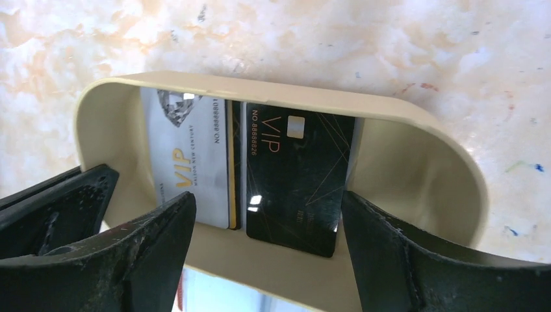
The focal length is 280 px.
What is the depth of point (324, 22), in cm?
14.8
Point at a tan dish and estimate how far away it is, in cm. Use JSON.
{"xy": [416, 175], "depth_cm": 14.0}
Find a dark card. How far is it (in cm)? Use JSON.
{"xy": [299, 140], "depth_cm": 13.7}
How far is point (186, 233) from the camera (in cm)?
13.0
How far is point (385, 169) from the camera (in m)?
0.145
